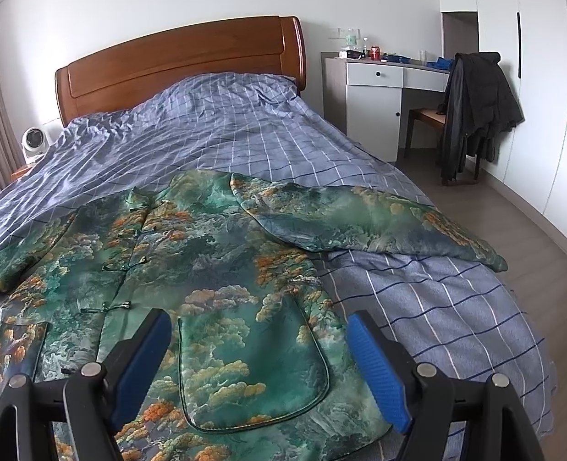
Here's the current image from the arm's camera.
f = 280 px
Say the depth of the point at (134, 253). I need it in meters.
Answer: About 0.41 meters.
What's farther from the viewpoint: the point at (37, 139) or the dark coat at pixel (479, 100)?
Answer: The point at (37, 139).
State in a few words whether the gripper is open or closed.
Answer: The gripper is open.
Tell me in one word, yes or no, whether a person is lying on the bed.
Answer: No
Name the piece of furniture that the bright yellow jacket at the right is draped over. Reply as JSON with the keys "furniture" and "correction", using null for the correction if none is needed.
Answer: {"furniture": "chair", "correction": "The jacket at the right is black or dark, not bright yellow."}
